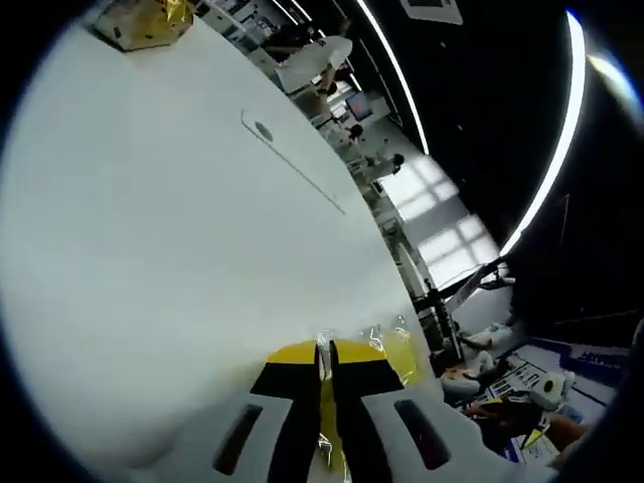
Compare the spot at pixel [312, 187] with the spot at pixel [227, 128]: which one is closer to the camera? That's the spot at pixel [227, 128].
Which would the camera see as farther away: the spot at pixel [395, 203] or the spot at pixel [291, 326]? The spot at pixel [395, 203], it's more distant.
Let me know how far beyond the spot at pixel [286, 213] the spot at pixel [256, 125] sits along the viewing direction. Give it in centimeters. The spot at pixel [256, 125] is 5.1 cm farther back.
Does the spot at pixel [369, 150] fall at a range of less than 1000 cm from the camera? yes
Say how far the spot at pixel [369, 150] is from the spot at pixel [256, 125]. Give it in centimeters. Best guess: 648.4 cm.
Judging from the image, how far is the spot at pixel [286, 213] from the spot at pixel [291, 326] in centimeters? My estimate is 13.2 cm.
